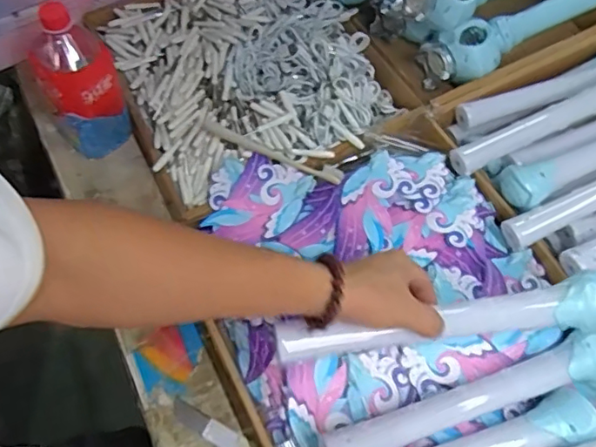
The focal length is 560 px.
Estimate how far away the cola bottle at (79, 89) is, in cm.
66.3
